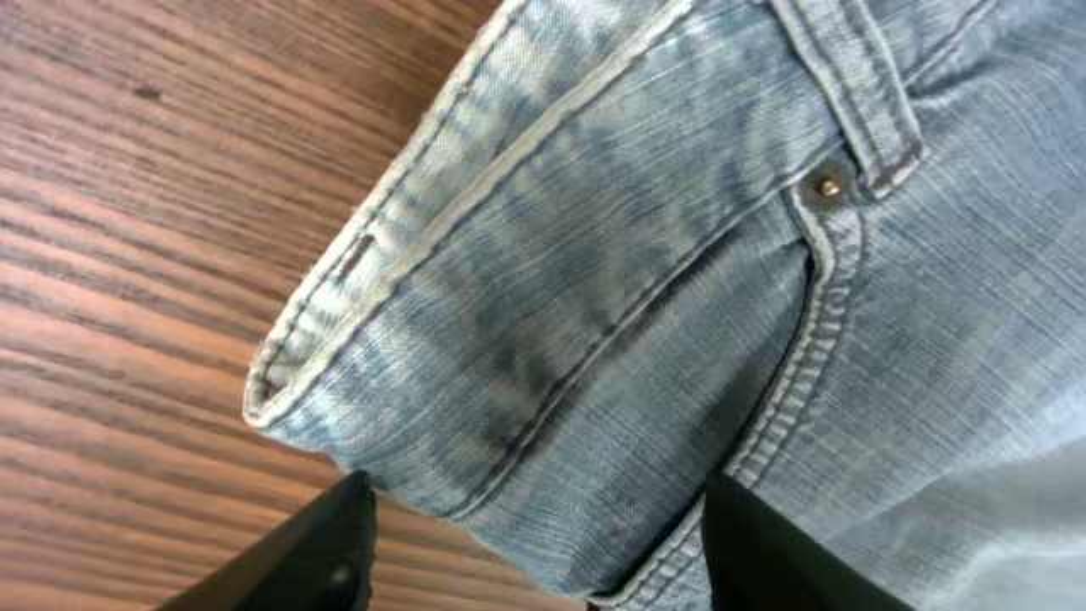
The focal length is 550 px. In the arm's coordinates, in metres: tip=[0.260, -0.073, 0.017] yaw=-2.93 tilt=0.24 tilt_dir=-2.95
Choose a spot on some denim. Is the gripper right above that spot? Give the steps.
Denim: pixel (604, 316)
Where the gripper would land: (523, 453)
Gap right in the image ≈ 0.016 m
Gap up in the image ≈ 0.026 m
Image right, in the arm's axes = (cos(yaw), sin(yaw)) = (cos(-2.93), sin(-2.93)) = (-0.978, -0.210)
Image up, in the arm's axes = (-sin(yaw), cos(yaw)) = (0.210, -0.978)
Move = gap right * image right + gap up * image up = 0.016 * (-0.978, -0.210) + 0.026 * (0.210, -0.978) = (-0.010, -0.029) m
Goal = tip + move = (0.260, -0.073) + (-0.010, -0.029) = (0.250, -0.102) m
Length of the move = sqrt((-0.010)^2 + (-0.029)^2) = 0.031 m
Lined up (within 0.02 m)? 0.031 >= 0.02, so no
